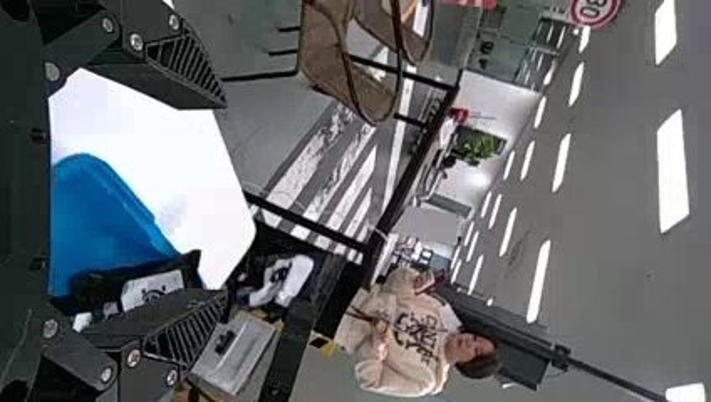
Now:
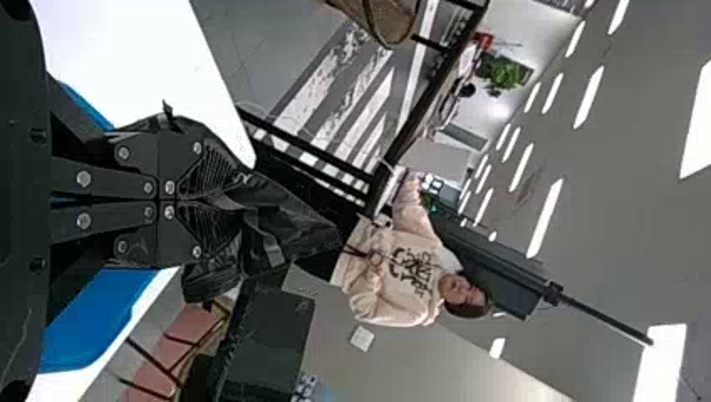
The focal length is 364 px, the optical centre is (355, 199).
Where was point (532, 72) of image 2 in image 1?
[505, 143]
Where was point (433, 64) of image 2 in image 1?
[413, 139]
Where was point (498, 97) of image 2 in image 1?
[477, 167]
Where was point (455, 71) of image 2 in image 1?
[437, 142]
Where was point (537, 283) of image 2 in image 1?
[544, 349]
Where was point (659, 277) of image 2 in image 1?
[665, 334]
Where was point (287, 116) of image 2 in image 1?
[279, 191]
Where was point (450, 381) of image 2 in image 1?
out of view
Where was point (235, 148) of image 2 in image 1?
[238, 219]
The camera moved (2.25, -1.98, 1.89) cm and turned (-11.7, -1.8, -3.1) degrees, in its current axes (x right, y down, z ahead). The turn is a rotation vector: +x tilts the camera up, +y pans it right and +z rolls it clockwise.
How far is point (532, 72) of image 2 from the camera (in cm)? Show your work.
In image 1: (505, 143)
Lens distortion: small
With the camera's turn undone = (505, 143) rotated by (11.7, 1.8, 3.1) degrees = (532, 71)
Parallax in y = 71 - 72 = -1 px, too small to triangulate
Depth by eye ~ 866.8 cm
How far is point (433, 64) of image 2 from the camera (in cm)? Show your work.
In image 1: (413, 139)
Lens distortion: small
With the camera's turn undone = (413, 139) rotated by (11.7, 1.8, 3.1) degrees = (434, 62)
Parallax in y = 62 - 64 = -2 px, too small to triangulate
Depth by eye ~ 701.2 cm
